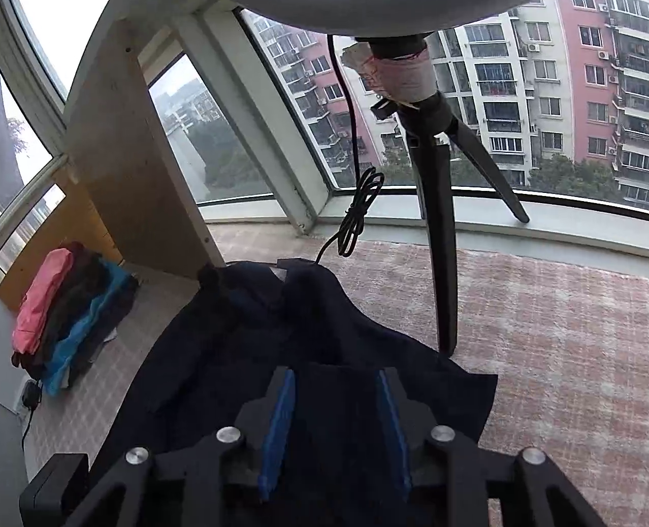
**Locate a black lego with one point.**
I can't answer that: there isn't a black lego in the photo.

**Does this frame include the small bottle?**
no

